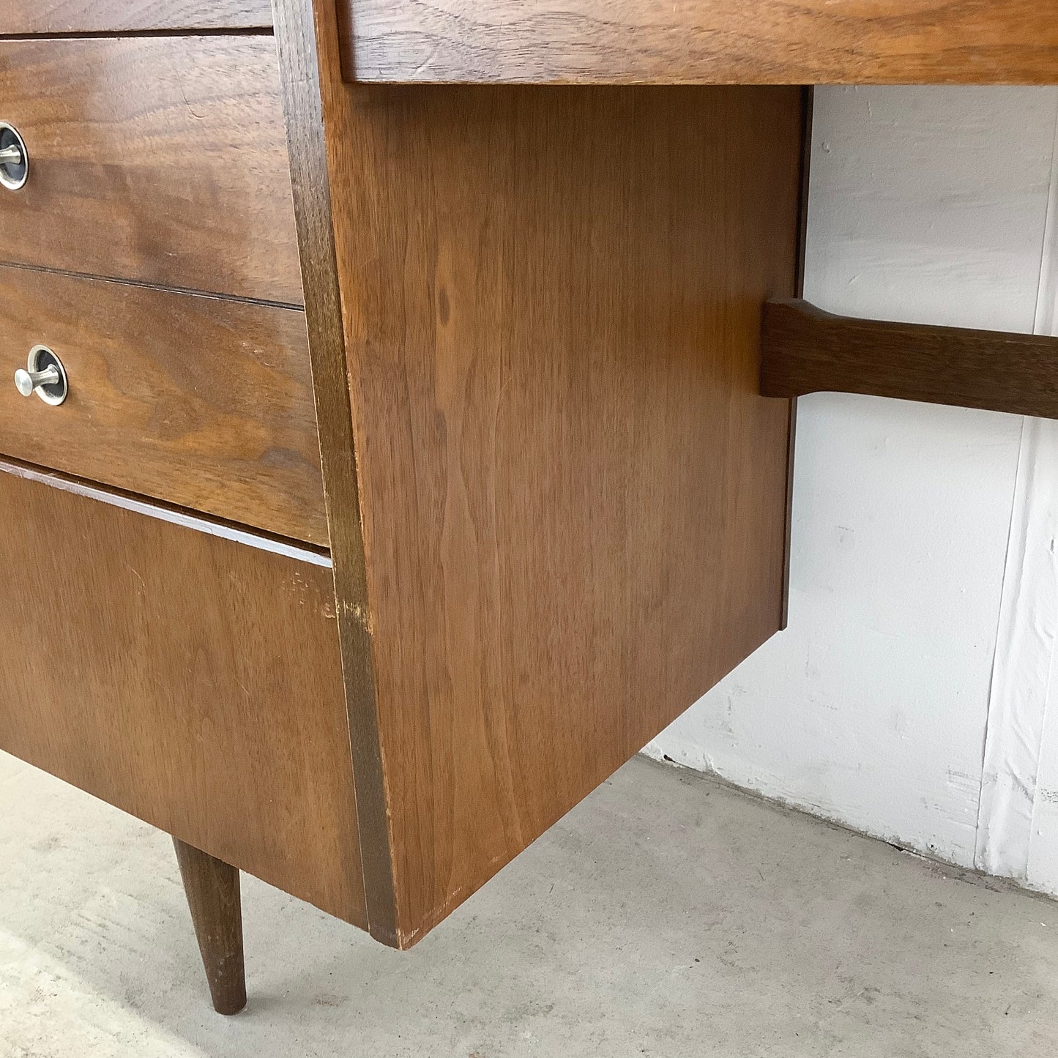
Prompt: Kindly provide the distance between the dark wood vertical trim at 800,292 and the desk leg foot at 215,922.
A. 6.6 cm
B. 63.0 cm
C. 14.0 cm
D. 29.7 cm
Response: B

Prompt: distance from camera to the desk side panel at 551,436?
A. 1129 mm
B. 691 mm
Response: A

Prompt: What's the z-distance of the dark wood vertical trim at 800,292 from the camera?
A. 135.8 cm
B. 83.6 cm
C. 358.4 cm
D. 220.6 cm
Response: A

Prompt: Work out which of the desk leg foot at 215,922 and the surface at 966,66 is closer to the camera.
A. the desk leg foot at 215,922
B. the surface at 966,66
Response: B

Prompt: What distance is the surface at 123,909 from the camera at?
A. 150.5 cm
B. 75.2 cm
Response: A

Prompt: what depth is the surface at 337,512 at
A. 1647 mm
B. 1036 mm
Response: B

